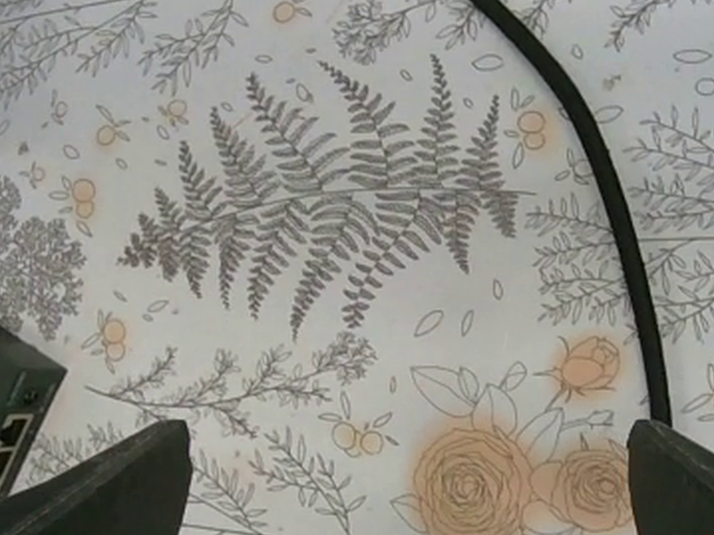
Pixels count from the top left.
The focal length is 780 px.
The nearer to the camera, of the spot at (665,343) and the spot at (38,24), is the spot at (665,343).
Relative to the camera, the spot at (368,331) sits at a depth of 27.5 cm.
The distance between the lens and the spot at (701,438) is 23.0 cm.
The camera depth at the spot at (579,209) is 25.5 cm.
